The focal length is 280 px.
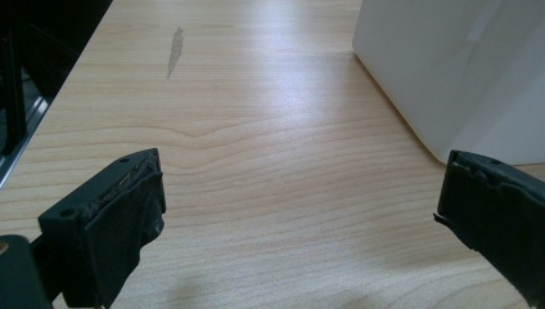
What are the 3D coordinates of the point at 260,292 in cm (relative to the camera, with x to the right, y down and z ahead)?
(-0.5, 5.6, 11.2)

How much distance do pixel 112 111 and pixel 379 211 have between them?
172 millimetres

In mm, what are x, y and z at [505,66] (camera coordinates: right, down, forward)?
(102, -39, 121)

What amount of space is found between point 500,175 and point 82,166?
176 millimetres

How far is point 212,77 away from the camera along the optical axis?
215 mm

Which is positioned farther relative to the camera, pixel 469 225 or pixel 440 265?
pixel 440 265

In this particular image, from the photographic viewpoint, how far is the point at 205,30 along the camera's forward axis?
270 mm

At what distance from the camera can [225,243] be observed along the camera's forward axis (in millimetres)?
125

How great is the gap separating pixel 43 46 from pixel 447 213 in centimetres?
113.4

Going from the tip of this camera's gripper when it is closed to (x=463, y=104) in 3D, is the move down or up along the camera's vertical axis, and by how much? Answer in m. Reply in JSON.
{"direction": "up", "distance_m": 0.028}

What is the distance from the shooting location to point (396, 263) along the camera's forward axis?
4.94 inches

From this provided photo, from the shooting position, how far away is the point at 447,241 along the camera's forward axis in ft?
0.443

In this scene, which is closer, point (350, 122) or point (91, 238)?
point (91, 238)

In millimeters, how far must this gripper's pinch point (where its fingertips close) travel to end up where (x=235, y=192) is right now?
47

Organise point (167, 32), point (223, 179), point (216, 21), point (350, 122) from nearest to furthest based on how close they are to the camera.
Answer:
point (223, 179)
point (350, 122)
point (167, 32)
point (216, 21)

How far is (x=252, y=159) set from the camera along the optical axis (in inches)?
6.34

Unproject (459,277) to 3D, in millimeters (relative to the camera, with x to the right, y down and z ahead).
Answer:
(83, 55, 123)

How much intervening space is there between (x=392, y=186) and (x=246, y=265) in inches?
3.61

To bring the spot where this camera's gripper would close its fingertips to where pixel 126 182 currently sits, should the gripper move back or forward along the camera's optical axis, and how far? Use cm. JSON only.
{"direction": "back", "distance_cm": 4.3}

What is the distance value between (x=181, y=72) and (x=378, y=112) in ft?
0.497

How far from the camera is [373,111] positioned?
20.3 cm

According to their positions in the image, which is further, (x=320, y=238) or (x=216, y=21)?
(x=216, y=21)

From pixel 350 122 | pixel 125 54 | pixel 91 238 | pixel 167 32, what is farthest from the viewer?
pixel 167 32

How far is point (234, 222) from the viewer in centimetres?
13.3

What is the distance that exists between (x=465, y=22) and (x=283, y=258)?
0.475 ft

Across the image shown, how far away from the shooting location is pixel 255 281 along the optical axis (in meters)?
0.115

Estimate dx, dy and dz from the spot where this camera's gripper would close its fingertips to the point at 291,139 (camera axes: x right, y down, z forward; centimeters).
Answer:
(0.2, -1.1, 6.3)
